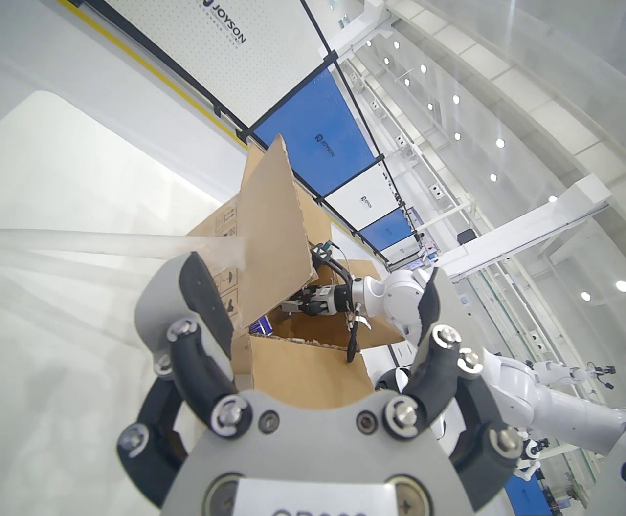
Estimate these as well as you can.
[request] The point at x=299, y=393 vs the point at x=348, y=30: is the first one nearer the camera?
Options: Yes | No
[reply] Yes
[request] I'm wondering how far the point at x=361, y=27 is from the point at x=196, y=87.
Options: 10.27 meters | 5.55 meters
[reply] 5.55 meters
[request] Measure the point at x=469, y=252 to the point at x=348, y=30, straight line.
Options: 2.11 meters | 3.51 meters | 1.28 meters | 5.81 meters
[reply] 5.81 meters
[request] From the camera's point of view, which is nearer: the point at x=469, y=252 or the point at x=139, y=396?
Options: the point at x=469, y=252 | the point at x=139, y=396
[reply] the point at x=139, y=396
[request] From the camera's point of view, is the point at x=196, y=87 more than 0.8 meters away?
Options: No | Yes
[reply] Yes
